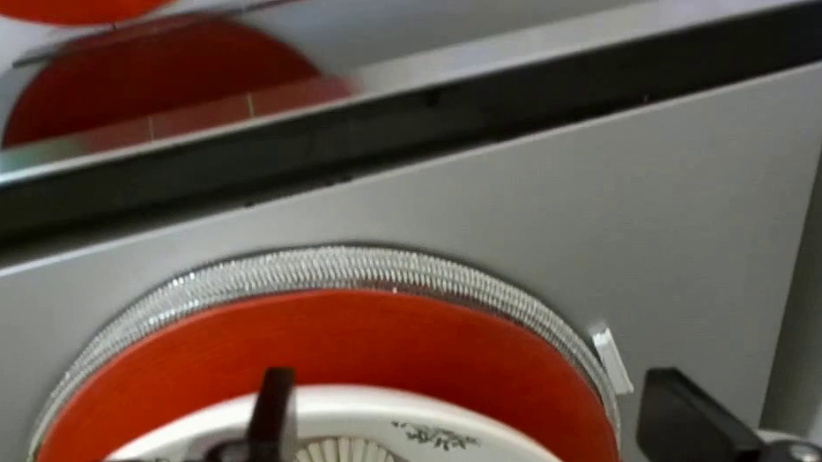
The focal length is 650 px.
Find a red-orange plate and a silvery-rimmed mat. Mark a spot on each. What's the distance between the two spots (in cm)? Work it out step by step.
Red-orange plate: at (367, 339), depth ≈ 33.9 cm
Silvery-rimmed mat: at (350, 264), depth ≈ 32.3 cm
Offset in the image plane ≈ 3.9 cm
Depth offset = 33.9 - 32.3 = 1.6 cm
Total distance = √(offset in the image plane² + depth offset²) = √(3.9² + 1.6²) = 4.2 cm
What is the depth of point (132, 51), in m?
0.484
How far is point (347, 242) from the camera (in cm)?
32.3
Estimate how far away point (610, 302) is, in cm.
36.0
